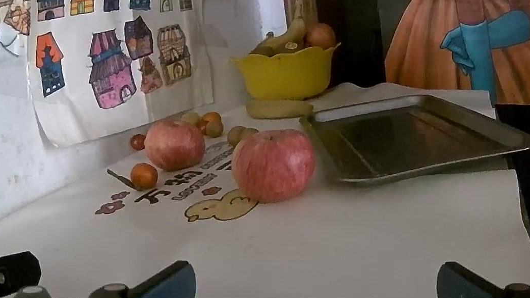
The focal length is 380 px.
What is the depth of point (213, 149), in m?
0.482
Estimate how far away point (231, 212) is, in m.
0.298
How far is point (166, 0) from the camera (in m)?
0.553
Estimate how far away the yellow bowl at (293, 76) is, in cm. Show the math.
True span ≈ 16.6 cm
Edges: (244, 80), (330, 70)
Span in the image = √((330 − 244)² + (80 − 70)²) = 87 px
Distance = focal length × true span / span in the image = 380 × 16.6 / 87 = 72.5 cm
